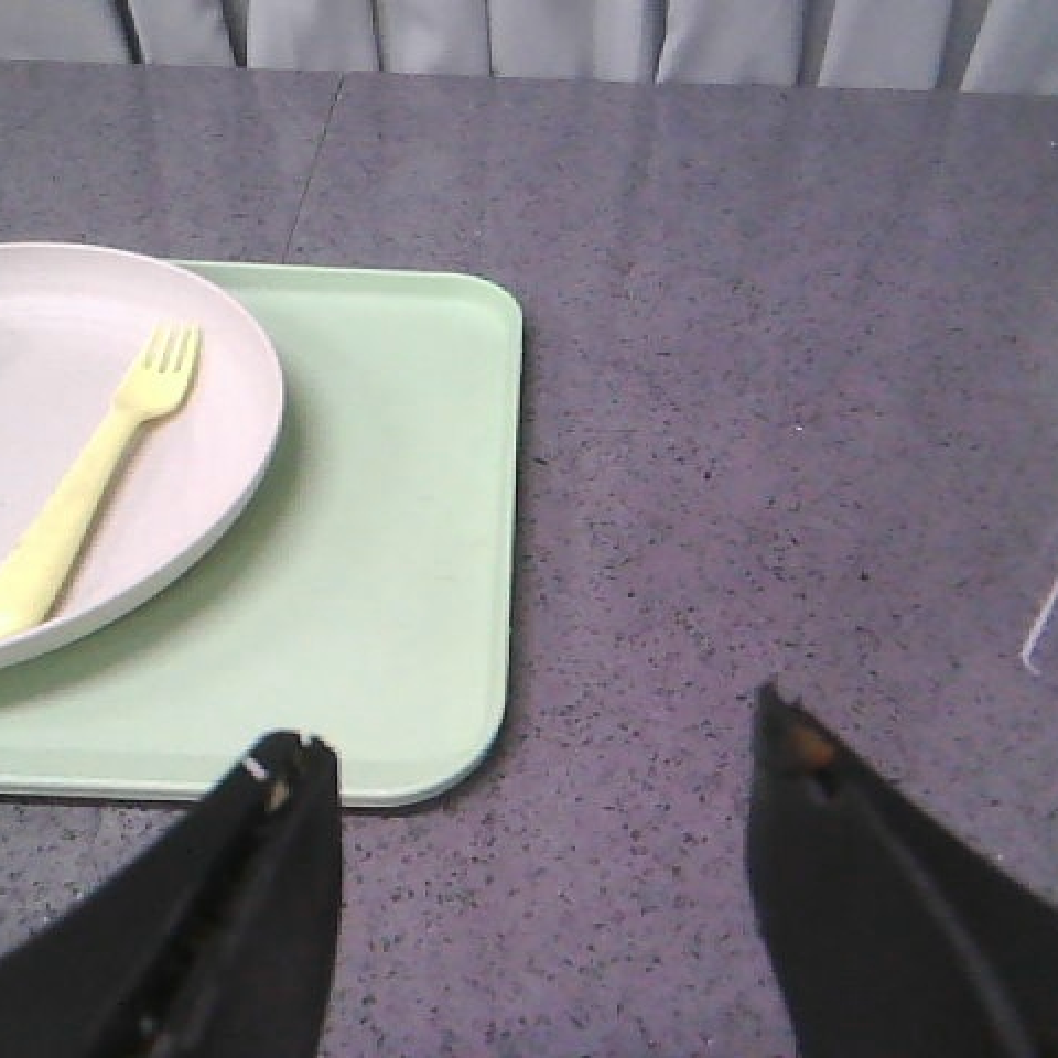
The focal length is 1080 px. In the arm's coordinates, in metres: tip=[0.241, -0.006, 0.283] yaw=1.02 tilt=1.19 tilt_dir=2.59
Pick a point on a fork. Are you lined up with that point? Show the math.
Fork: pixel (20, 594)
Going straight down, the gripper lands: below the image
Offset right in the image ~ -0.168 m
Offset up in the image ~ 0.177 m
Image right, in the arm's axes = (cos(yaw), sin(yaw)) = (cos(1.02), sin(1.02)) = (0.523, 0.852)
Image up, in the arm's axes = (-sin(yaw), cos(yaw)) = (-0.852, 0.523)
Move = offset right * image right + offset up * image up = -0.168 * (0.523, 0.852) + 0.177 * (-0.852, 0.523) = (-0.239, -0.051) m
Goal = tip + move = (0.241, -0.006) + (-0.239, -0.051) = (0.002, -0.057) m
Distance to move = sqrt((-0.239)**2 + (-0.051)**2) = 0.244 m
Lined up (within 0.02 m)? 0.244 >= 0.02, so no
